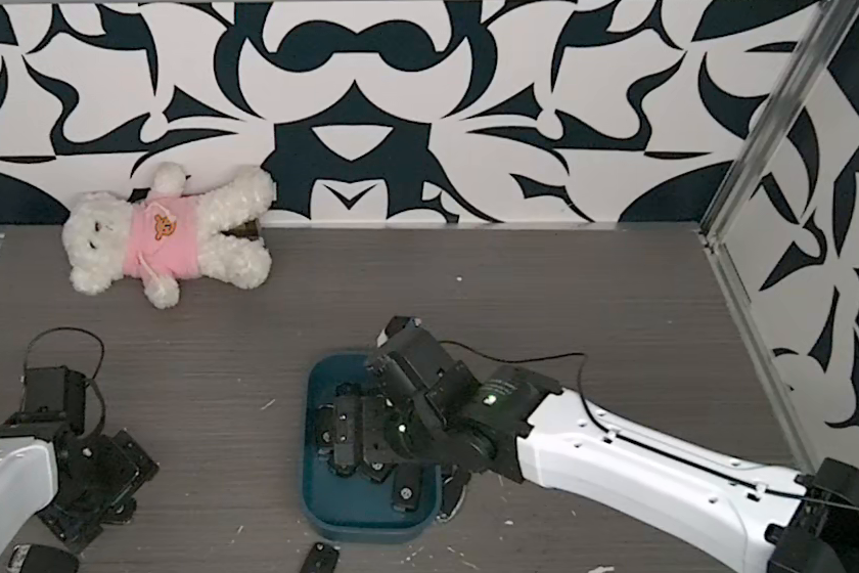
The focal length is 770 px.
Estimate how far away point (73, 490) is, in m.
0.758
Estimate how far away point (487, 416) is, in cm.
59.3
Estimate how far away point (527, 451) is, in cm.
56.8
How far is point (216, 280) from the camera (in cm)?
110.7
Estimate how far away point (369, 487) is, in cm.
94.1
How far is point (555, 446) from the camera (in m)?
0.557
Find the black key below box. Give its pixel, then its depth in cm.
(317, 567), 87.3 cm
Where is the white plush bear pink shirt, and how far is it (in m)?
(163, 238), 1.102 m
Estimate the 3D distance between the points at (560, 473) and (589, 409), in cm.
5.1
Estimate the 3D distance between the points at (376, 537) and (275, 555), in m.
0.121
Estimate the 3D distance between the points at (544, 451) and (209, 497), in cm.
66.7
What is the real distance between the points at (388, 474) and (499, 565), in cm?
16.5
